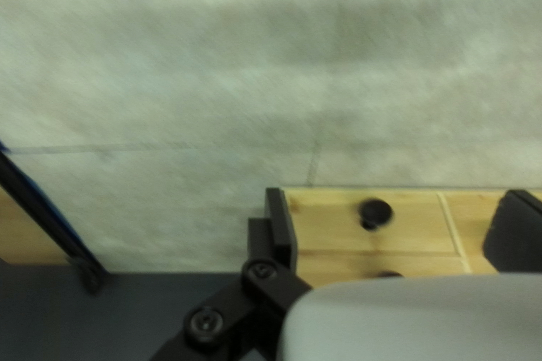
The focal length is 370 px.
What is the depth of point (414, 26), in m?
0.251
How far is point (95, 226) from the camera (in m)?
0.490
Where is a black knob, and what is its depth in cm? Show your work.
Position in the image: (376, 212)
Endpoints: (360, 217), (392, 210)
Span in the image = sqrt((392 - 360)^2 + (217 - 210)^2) = 33 px
Physical span ≈ 2.7 cm
Depth = focal length * physical span / span in the image = 370 * 2.7 / 33 = 30.3 cm
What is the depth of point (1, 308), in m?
0.623
